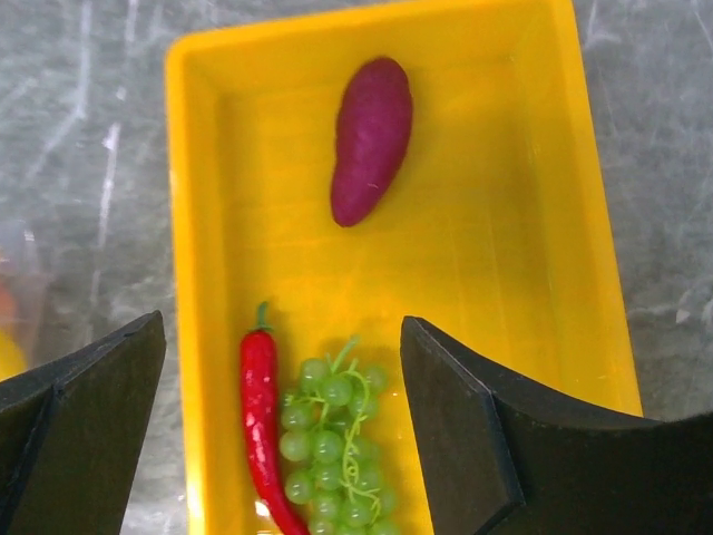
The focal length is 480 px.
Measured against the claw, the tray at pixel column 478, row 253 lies right.
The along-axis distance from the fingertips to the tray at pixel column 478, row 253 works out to 134 mm.
